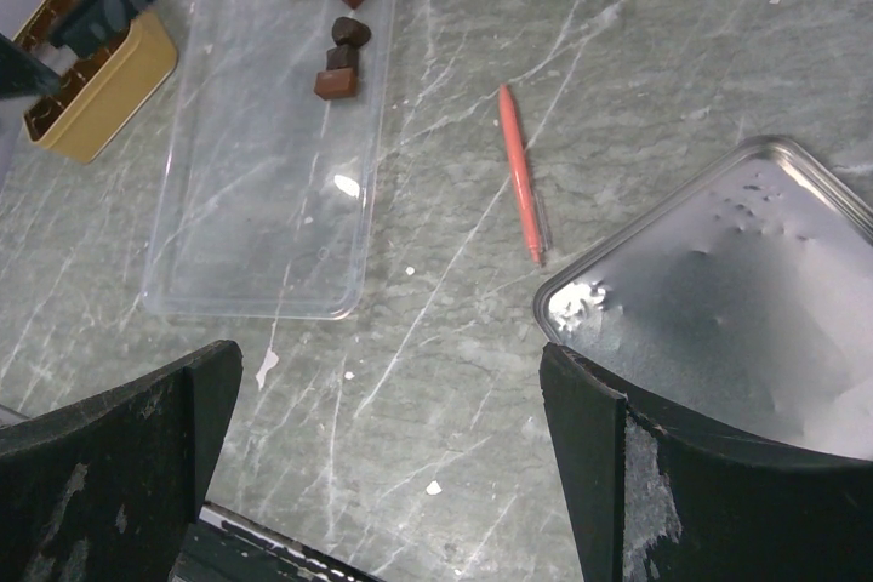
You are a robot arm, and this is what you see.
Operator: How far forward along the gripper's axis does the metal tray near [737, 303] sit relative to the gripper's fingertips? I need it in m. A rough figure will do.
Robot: 0.11 metres forward.
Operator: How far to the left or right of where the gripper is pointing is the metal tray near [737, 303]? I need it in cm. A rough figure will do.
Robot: Probably 20 centimetres right.
